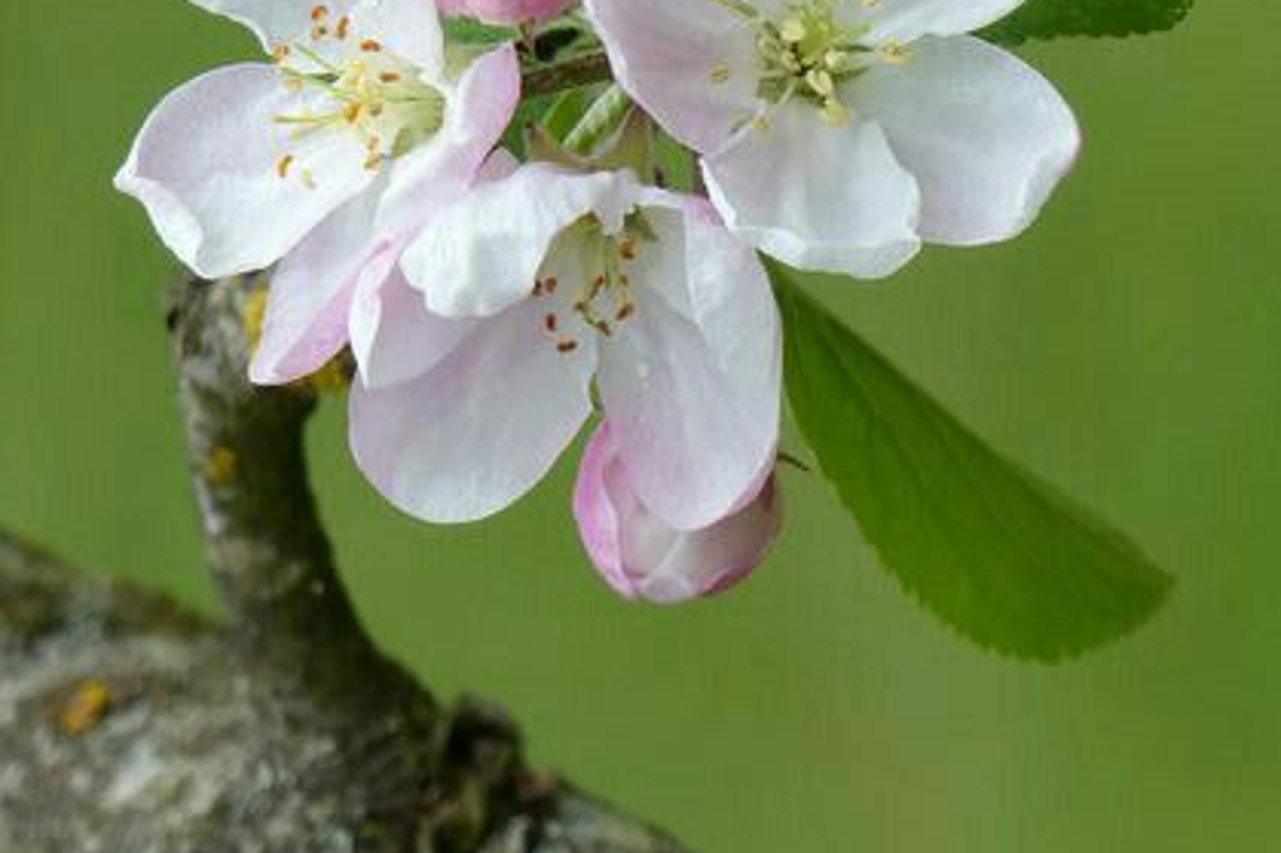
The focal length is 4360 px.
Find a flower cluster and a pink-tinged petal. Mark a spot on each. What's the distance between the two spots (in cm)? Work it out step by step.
Flower cluster: pixel (594, 243), depth ≈ 36.3 cm
Pink-tinged petal: pixel (692, 368), depth ≈ 36.4 cm
Offset across the image ≈ 1.3 cm
Depth offset = 36.4 - 36.3 = 0.1 cm
Distance = √(offset across the image² + depth offset²) = √(1.3² + 0.1²) = 1.3 cm
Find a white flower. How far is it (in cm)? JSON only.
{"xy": [845, 10], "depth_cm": 36.6}
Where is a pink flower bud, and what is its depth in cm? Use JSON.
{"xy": [658, 542], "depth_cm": 37.5}
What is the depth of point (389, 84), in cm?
37.0
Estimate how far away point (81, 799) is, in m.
0.502
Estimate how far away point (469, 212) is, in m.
0.347
